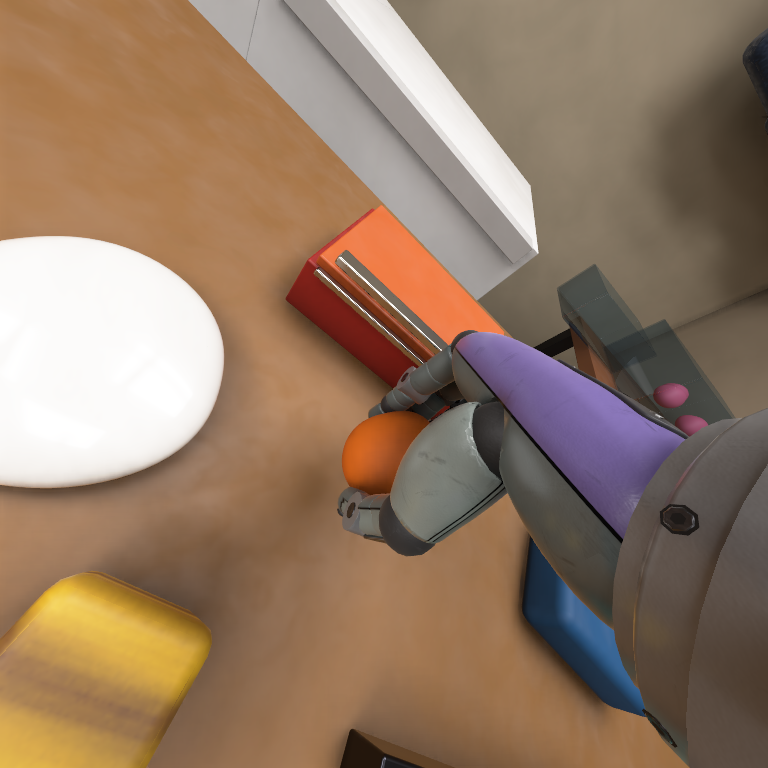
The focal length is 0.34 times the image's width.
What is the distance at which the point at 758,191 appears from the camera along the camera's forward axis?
1.276m

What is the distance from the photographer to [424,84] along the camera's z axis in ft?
2.279

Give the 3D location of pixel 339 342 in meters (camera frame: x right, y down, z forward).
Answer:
(-0.045, -0.042, 0.294)

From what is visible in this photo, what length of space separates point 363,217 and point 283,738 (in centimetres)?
41.0

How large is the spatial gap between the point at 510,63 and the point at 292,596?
6.368ft

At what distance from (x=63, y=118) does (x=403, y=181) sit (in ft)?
1.837

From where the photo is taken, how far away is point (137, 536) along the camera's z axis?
153 millimetres

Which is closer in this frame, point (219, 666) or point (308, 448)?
point (219, 666)

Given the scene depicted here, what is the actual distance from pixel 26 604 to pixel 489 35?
6.512 feet

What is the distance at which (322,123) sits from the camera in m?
0.615

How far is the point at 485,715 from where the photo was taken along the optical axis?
0.736ft

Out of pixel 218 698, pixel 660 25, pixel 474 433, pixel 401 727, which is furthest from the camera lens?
pixel 660 25

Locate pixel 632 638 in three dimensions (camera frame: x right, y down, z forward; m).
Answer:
(0.037, 0.038, 0.044)

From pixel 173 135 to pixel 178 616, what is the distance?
39.3 centimetres

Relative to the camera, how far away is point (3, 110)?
0.202m

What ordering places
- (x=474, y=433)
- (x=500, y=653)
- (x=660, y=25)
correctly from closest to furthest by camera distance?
(x=474, y=433) → (x=500, y=653) → (x=660, y=25)

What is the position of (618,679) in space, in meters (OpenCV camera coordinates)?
(0.213, 0.268, 0.265)

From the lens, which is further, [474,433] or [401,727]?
[401,727]

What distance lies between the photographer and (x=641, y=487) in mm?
48

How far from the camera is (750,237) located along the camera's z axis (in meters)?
1.381

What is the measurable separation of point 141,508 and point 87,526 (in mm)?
21

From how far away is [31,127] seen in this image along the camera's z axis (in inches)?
8.20

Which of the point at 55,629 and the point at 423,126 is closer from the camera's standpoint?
the point at 55,629
